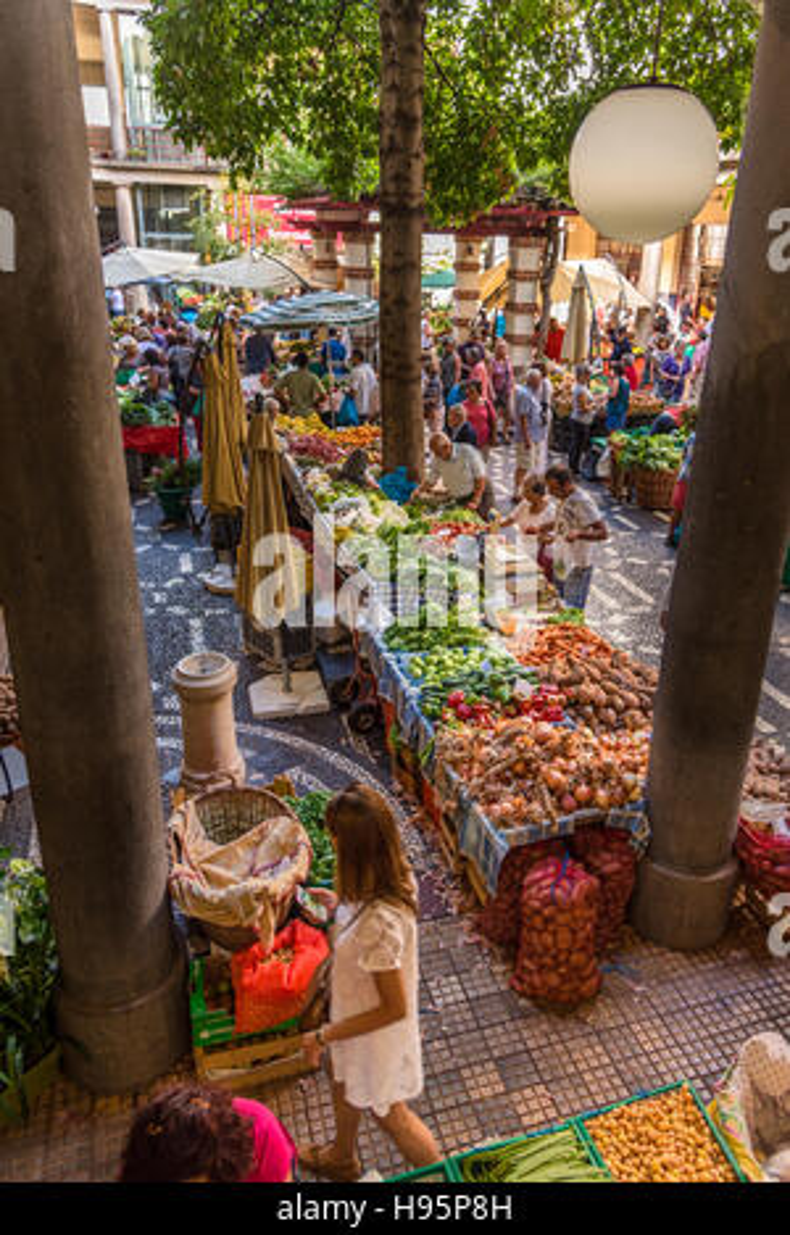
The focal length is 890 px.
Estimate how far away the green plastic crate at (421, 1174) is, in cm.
295.1
